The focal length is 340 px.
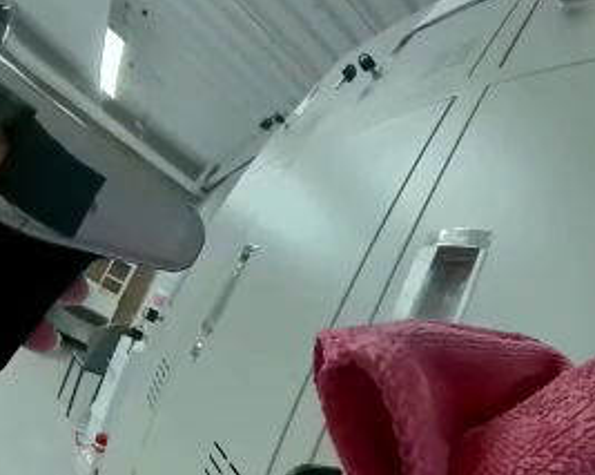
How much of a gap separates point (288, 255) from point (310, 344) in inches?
4.78

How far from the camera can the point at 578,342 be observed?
0.253 feet

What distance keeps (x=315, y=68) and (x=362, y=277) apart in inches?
107.54

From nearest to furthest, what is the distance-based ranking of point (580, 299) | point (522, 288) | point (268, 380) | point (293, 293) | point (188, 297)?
1. point (580, 299)
2. point (522, 288)
3. point (268, 380)
4. point (293, 293)
5. point (188, 297)

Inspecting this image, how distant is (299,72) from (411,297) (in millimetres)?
2908

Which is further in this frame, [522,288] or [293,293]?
[293,293]

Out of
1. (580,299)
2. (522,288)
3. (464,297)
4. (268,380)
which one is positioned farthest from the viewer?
(268,380)

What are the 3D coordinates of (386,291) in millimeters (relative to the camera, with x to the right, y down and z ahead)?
(45, 28, 174)

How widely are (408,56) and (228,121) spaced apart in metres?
3.890

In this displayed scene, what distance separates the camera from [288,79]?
290.6 cm

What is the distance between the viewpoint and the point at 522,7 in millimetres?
302

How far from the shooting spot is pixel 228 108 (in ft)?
12.574

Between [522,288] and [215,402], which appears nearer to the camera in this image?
[522,288]

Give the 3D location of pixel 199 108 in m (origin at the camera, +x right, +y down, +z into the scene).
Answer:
(-1.178, -1.466, 4.191)

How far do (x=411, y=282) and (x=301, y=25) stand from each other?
2.604 metres

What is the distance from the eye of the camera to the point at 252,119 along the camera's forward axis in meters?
3.774

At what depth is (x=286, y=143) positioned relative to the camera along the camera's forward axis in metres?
0.652

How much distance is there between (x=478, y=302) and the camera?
0.121 meters

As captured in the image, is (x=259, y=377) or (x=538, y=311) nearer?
(x=538, y=311)

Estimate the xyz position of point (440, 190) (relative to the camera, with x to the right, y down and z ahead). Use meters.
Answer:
(0.082, -0.031, 0.192)

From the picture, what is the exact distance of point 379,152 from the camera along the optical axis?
29.8 centimetres

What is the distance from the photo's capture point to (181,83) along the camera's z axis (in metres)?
3.921

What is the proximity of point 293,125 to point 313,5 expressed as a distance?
6.119 ft
